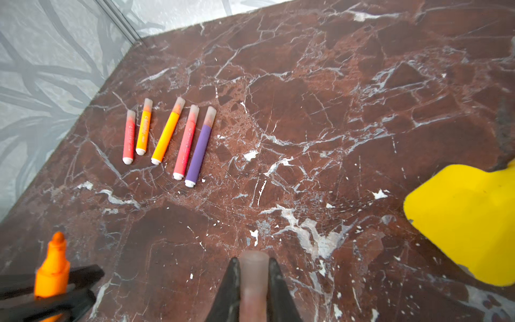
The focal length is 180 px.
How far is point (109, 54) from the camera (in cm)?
60.4
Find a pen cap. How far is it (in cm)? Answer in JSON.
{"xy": [212, 112], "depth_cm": 31.1}
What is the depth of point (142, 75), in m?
0.48
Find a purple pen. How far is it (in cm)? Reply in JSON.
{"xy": [192, 177], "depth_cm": 26.2}
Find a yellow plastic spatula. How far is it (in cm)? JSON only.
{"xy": [460, 208], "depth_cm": 15.3}
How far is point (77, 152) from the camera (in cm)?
42.3
